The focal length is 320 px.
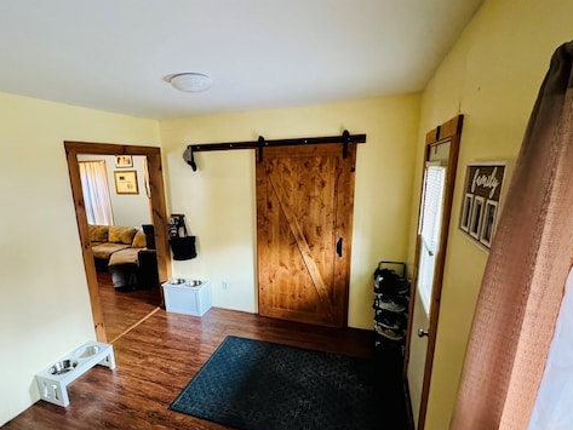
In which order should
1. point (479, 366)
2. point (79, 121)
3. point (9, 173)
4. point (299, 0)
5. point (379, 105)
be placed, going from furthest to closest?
point (379, 105), point (79, 121), point (9, 173), point (299, 0), point (479, 366)

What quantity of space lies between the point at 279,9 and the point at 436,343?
1735 mm

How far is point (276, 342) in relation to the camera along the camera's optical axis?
3.27 meters

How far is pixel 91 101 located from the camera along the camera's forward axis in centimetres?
256

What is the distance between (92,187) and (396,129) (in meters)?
6.06

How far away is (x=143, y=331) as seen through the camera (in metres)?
3.38

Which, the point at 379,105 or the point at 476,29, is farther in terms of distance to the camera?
the point at 379,105

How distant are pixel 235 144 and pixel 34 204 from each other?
203cm

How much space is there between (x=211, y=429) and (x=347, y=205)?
7.85 ft

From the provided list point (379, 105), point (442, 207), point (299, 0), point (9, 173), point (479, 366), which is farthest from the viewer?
point (379, 105)

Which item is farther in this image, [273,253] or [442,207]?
[273,253]

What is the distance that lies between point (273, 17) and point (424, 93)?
2.04 m

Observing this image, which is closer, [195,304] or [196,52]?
[196,52]

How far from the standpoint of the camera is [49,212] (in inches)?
94.4

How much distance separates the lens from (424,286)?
2.34m

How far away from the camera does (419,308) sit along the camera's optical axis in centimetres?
236

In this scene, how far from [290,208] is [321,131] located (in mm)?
858

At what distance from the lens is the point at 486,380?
0.82 meters

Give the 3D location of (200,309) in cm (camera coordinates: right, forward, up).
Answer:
(-110, 379, -121)

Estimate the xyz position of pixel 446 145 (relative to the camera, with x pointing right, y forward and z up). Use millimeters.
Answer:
(902, 2001, 382)

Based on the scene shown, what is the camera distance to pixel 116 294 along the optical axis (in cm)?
439

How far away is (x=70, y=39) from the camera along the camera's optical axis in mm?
1401

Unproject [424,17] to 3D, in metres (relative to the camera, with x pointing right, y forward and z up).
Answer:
(0.57, 1.52, 0.83)
